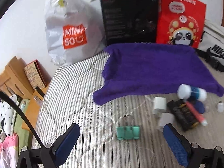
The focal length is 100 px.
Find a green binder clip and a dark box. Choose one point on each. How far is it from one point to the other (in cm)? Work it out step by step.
Green binder clip: pixel (128, 132), depth ≈ 17.8 cm
Dark box: pixel (182, 114), depth ≈ 19.0 cm
Offset in the image plane ≈ 12.4 cm
Depth offset = 19.0 - 17.8 = 1.2 cm
Distance = √(offset in the image plane² + depth offset²) = √(12.4² + 1.2²) = 12.5 cm
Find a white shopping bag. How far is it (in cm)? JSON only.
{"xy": [68, 31], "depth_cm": 24.0}
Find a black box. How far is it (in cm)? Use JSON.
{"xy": [130, 21], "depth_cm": 29.4}
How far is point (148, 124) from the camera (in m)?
0.197
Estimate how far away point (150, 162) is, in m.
0.150
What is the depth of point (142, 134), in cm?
18.6
